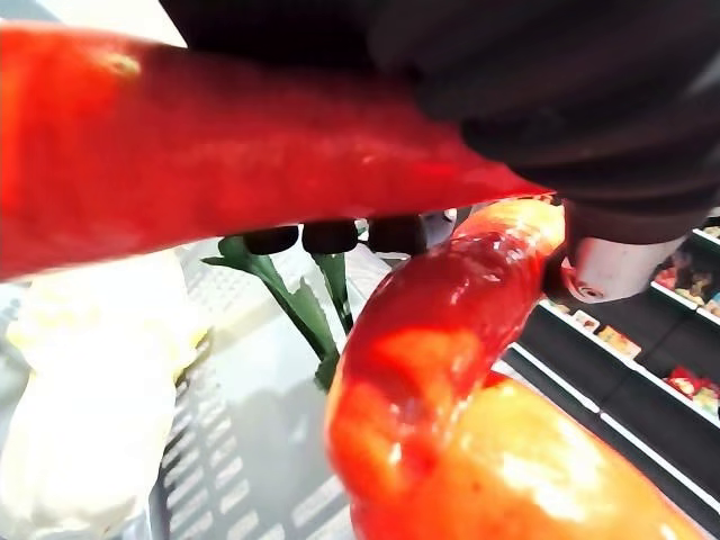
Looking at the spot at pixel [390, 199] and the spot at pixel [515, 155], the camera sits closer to the spot at pixel [515, 155].
